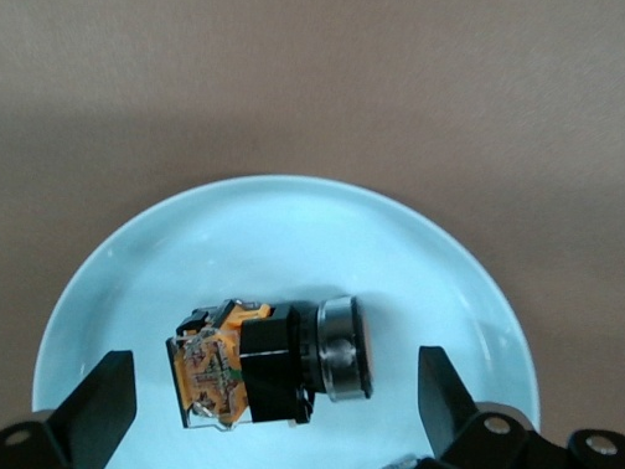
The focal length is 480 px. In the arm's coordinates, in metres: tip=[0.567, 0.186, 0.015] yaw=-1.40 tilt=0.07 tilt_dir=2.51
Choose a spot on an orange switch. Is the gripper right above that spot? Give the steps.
Orange switch: pixel (263, 364)
Spot straight below the gripper: (280, 358)
Error right in the image ≈ -0.005 m
Error up in the image ≈ 0.002 m
Image right, in the arm's axes = (cos(yaw), sin(yaw)) = (cos(-1.40), sin(-1.40)) = (0.170, -0.985)
Image up, in the arm's axes = (-sin(yaw), cos(yaw)) = (0.985, 0.170)
Move = error right · image right + error up · image up = -0.005 · (0.170, -0.985) + 0.002 · (0.985, 0.170) = (0.001, 0.005) m
Target = tip + move = (0.567, 0.186) + (0.001, 0.005) = (0.568, 0.191) m
Length of the move = √(0.001² + 0.005²) = 0.005 m
Lined up (within 0.02 m)? 0.005 < 0.02, so yes
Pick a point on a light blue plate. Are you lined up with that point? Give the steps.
Light blue plate: pixel (282, 232)
Spot straight below the gripper: (280, 358)
Error right in the image ≈ 0.000 m
Error up in the image ≈ 0.039 m
Image right, in the arm's axes = (cos(yaw), sin(yaw)) = (cos(-1.40), sin(-1.40)) = (0.170, -0.985)
Image up, in the arm's axes = (-sin(yaw), cos(yaw)) = (0.985, 0.170)
Move = error right · image right + error up · image up = 0.000 · (0.170, -0.985) + 0.039 · (0.985, 0.170) = (0.038, 0.007) m
Target = tip + move = (0.567, 0.186) + (0.038, 0.007) = (0.605, 0.193) m
Length of the move = √(0.038² + 0.007²) = 0.039 m
Lined up (within 0.02 m)? 0.039 ≥ 0.02, so no
